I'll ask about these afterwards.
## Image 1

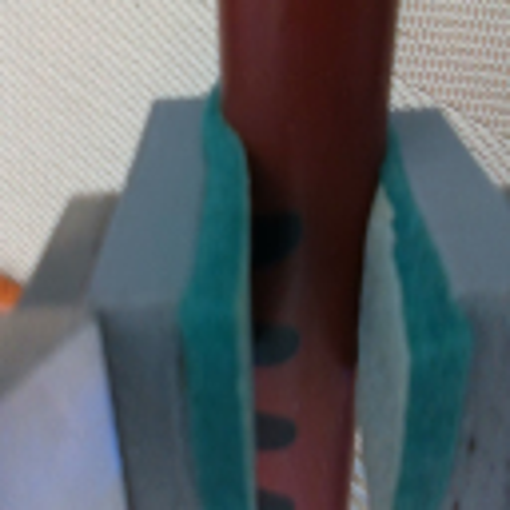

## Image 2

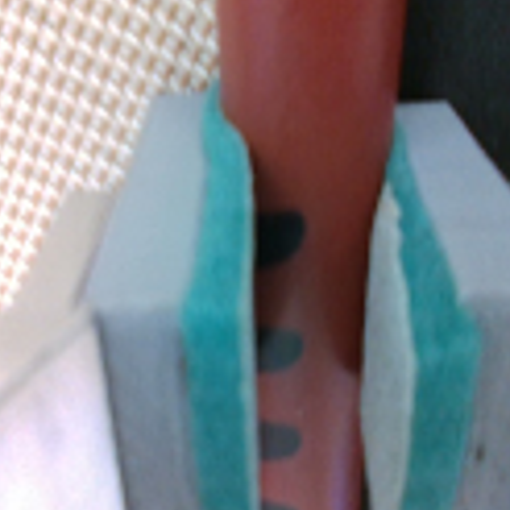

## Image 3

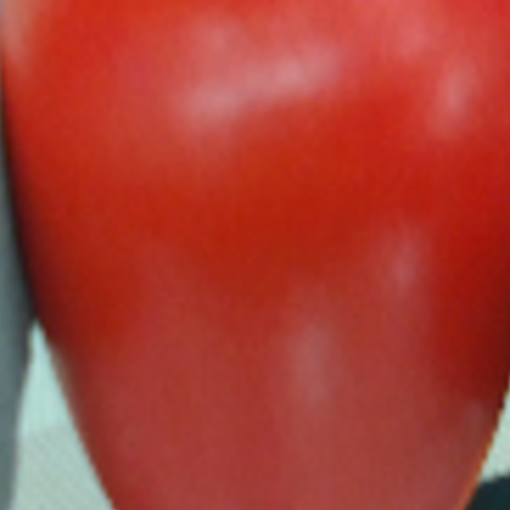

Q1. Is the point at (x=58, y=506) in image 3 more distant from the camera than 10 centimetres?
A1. Yes

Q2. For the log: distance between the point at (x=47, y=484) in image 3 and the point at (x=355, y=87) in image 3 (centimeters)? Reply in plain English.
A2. 17.3 centimetres or so.

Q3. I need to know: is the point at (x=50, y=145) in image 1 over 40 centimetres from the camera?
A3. No

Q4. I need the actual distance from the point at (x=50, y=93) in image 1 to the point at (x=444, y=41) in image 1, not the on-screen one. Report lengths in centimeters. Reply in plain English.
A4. Roughly 12.9 centimetres.

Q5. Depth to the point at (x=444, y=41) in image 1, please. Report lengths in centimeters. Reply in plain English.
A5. Close to 14.7 centimetres.

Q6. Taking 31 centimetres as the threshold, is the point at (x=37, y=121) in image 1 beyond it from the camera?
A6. No

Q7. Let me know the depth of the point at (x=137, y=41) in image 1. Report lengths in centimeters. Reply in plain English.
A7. Somewhere near 15.9 centimetres.

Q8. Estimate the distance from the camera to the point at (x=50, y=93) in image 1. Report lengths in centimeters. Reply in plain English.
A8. That's 16.8 centimetres.

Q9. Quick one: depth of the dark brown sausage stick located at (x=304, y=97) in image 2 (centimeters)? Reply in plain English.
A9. 6.1 centimetres.

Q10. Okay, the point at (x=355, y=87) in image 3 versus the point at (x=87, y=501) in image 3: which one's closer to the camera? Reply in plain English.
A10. The point at (x=355, y=87) in image 3, I think.

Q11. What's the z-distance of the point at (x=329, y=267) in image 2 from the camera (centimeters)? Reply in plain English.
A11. Approximately 6.9 centimetres.

